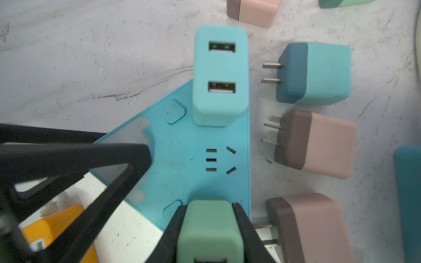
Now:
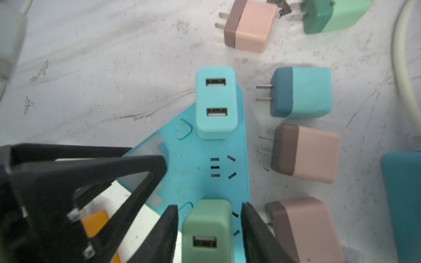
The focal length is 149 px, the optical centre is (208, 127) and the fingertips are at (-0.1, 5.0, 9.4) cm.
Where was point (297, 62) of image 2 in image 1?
[309, 41]
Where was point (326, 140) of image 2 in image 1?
[342, 129]
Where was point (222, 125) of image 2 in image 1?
[228, 105]
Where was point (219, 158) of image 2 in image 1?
[216, 149]
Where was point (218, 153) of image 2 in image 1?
[216, 143]
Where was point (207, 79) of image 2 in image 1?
[211, 43]
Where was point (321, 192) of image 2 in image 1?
[328, 187]
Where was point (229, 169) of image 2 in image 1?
[227, 162]
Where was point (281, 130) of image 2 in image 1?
[291, 116]
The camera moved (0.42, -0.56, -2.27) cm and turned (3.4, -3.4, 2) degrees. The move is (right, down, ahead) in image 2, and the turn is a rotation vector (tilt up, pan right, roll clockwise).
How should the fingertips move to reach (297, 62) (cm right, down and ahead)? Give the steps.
Same point in image 1: (309, 41)
Lens distortion: small
Corrected for the turn = (309, 41) rotated by (-3.4, 3.4, -2) degrees = (316, 46)
Disparity in x = 316 − 297 = 19 px
Pixels from centre = 316 − 208 = 108 px
Depth = (focal length × move right − pixels from centre × move ahead) / disparity = (149 × 0.42 − 108 × (-2.27)) / 19 = (62.58 − (-245.16)) / 19 = 307.74 / 19 = 16.2 cm
Right of the camera ≈ 9.8 cm
Down from the camera ≈ -6.6 cm
Offset = (right, down, depth) − fingertips = (9.8, -6.6, 16.2) − (-0.1, 5.0, 9.4) = (9.9, -11.6, 6.8) cm
Between the fingers? no
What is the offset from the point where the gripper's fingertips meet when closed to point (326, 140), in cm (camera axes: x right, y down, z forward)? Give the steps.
Same point in image 1: (342, 129)
Lens distortion: small
Corrected for the turn = (342, 129) rotated by (-3.4, 3.4, -2) degrees = (359, 133)
Disparity in x = 359 − 326 = 33 px
Pixels from centre = 359 − 208 = 151 px
Depth = (focal length × move right − pixels from centre × move ahead) / disparity = (149 × 0.42 − 151 × (-2.27)) / 33 = (62.58 − (-342.77)) / 33 = 405.35 / 33 = 12.3 cm
Right of the camera = (x − centre x) × depth / focal length = (326 − 208) × 12.3 / 149 = 9.7 cm
Down from the camera = (y − centre y) × depth / focal length = (140 − 127) × 12.3 / 149 = 1.1 cm
Offset = (right, down, depth) − fingertips = (9.7, 1.1, 12.3) − (-0.1, 5.0, 9.4) = (9.8, -3.9, 2.9) cm
Between the fingers? no
